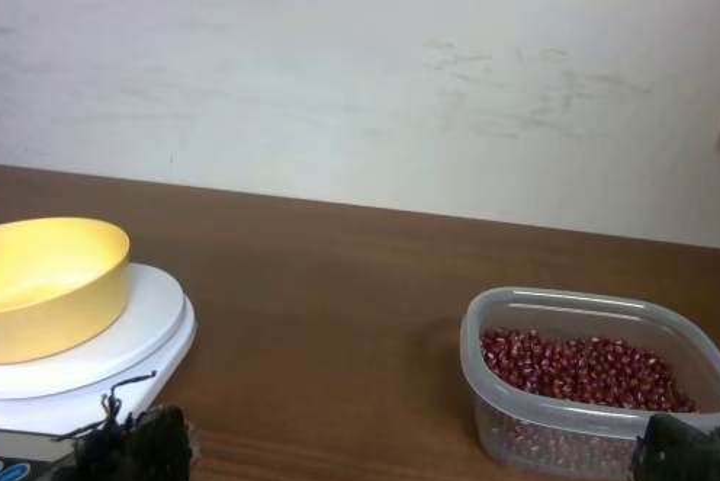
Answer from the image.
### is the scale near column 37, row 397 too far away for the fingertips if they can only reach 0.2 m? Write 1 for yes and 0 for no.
1

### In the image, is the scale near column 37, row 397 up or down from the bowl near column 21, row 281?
Down

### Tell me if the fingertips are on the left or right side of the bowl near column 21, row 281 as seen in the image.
Right

